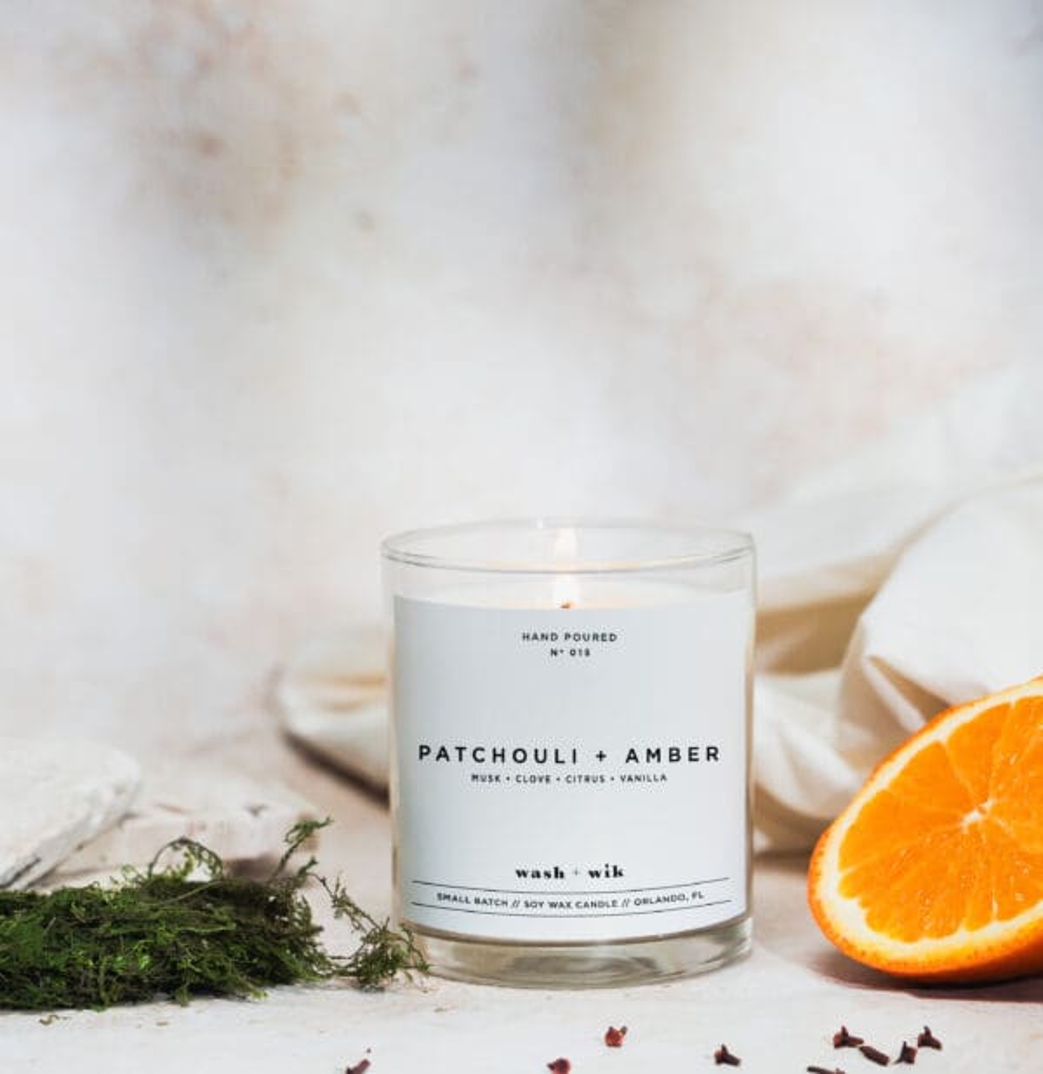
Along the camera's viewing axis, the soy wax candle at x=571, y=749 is 25.8 inches out.
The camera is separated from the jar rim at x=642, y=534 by 28.2 inches.
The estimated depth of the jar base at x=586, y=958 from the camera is 25.9 inches.
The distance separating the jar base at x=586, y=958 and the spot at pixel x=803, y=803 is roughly 5.0 inches.
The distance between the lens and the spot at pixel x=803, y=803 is 30.3 inches.
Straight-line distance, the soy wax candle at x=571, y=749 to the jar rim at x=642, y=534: 3.1 inches.
